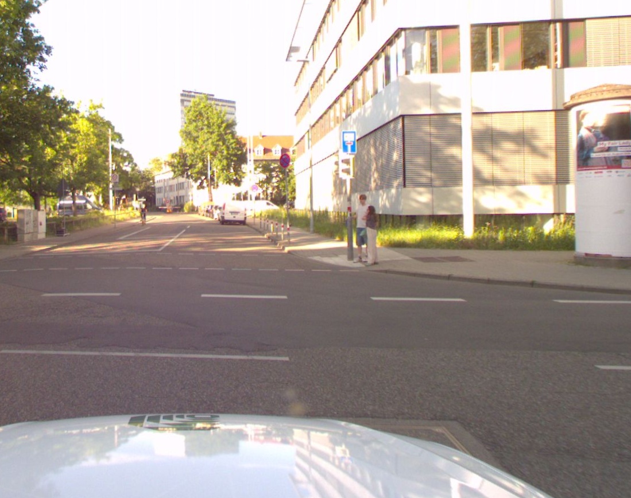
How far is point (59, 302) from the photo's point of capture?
846cm

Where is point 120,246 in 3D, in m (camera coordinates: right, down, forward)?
(-7.87, -0.03, 21.40)

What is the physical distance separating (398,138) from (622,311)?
723 inches

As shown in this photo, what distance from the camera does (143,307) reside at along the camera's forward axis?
8161 millimetres

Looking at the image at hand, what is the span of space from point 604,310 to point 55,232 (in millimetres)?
26616

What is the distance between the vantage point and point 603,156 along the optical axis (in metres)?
14.9

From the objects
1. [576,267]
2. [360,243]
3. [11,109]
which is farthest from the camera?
[11,109]

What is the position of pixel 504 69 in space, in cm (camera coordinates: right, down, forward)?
(746, -750, 2571)

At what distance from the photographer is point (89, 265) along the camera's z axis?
13.9 metres

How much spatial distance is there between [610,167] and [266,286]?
880 cm

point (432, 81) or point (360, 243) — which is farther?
point (432, 81)

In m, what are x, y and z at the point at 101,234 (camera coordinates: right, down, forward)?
(-12.31, -0.68, 30.28)

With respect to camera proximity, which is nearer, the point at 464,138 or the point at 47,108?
the point at 464,138

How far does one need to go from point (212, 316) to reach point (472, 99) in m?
16.8

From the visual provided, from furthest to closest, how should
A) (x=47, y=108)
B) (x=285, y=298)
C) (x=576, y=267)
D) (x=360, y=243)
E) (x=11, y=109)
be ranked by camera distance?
(x=47, y=108)
(x=11, y=109)
(x=360, y=243)
(x=576, y=267)
(x=285, y=298)

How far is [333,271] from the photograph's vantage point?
13.9 m

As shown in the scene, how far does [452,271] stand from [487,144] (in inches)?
545

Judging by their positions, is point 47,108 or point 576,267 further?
point 47,108

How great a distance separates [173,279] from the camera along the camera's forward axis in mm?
11557

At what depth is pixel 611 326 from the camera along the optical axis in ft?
26.6

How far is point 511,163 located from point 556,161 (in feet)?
5.65

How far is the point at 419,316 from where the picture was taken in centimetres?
833

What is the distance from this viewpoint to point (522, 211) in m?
26.3
